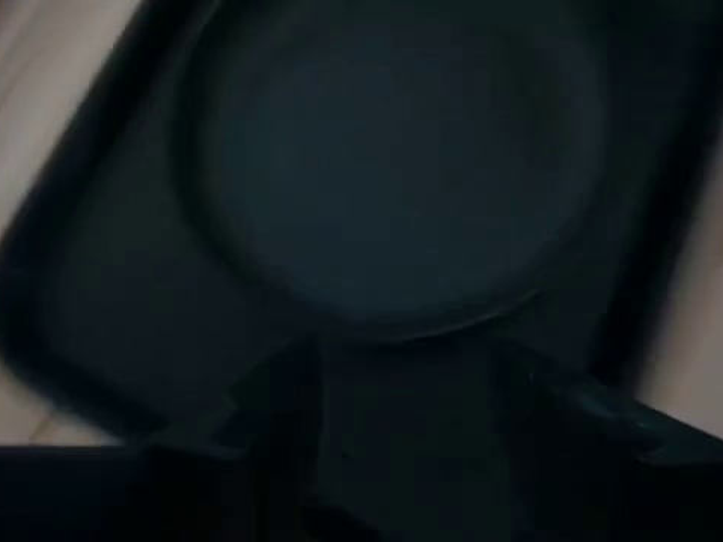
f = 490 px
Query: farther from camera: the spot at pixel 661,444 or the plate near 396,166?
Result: plate near 396,166
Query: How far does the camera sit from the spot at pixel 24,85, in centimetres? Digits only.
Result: 36.2
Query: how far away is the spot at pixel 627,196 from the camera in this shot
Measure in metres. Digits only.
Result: 0.260
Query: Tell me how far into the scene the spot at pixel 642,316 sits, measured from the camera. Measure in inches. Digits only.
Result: 9.6
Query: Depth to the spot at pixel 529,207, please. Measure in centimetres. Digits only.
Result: 26.6
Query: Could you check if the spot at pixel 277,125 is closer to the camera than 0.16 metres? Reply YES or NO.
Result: NO.
